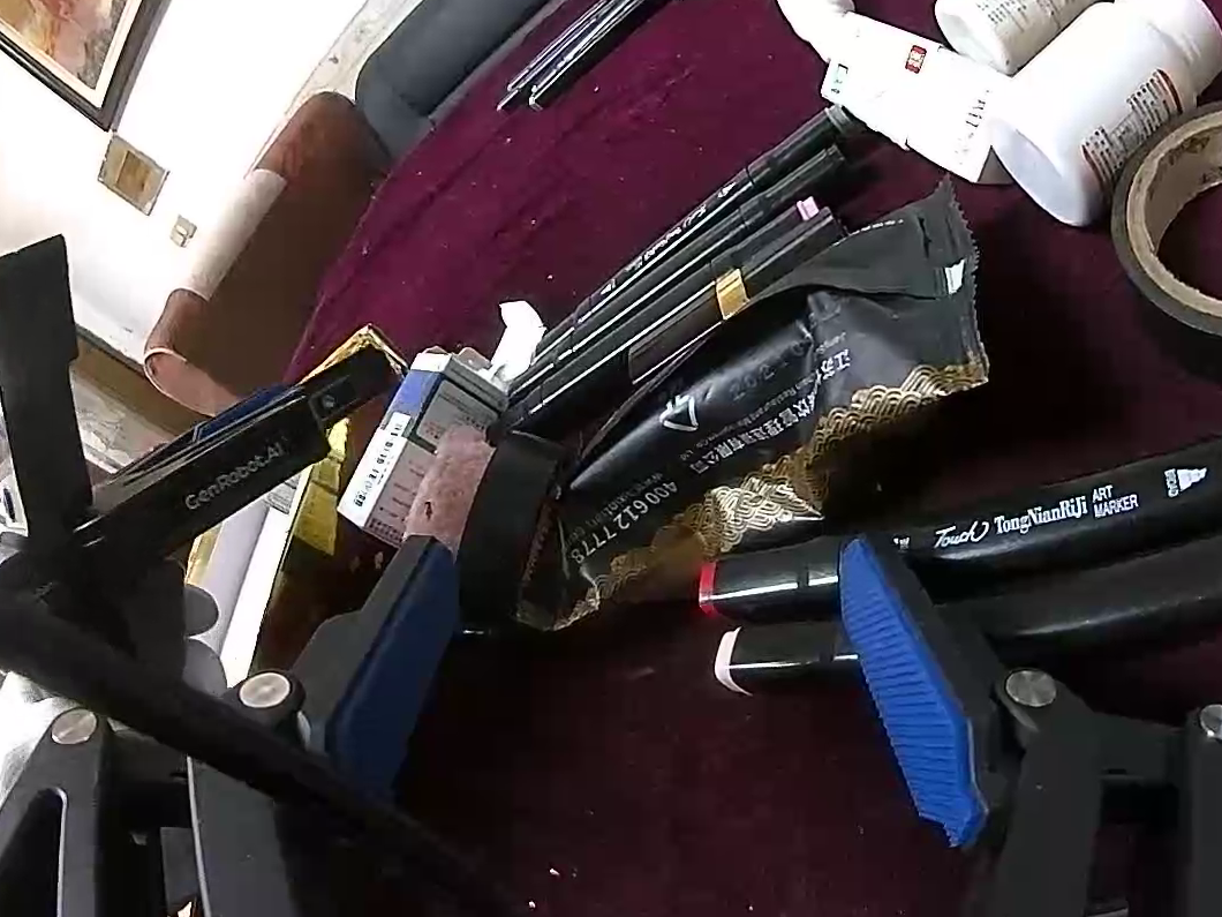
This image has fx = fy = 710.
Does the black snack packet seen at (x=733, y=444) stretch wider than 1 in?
Yes.
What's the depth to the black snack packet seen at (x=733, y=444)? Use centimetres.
14.3 cm.
